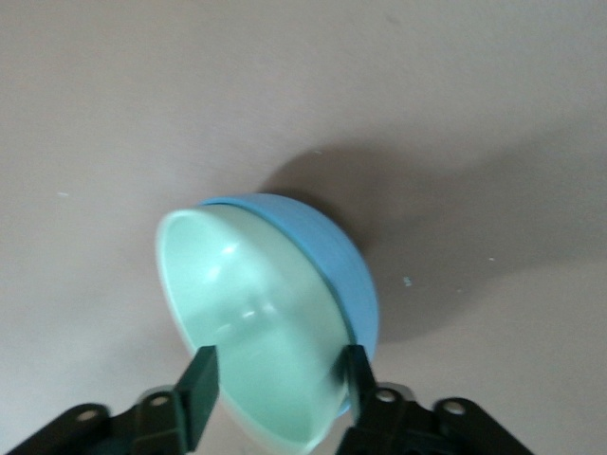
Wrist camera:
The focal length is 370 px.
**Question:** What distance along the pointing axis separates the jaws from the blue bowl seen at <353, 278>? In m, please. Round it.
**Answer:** 0.01 m.

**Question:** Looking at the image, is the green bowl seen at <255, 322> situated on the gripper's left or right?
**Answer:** Left.

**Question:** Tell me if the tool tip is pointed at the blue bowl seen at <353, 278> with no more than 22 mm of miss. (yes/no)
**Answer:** No.

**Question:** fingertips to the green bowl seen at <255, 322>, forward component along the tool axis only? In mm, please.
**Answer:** 50 mm.

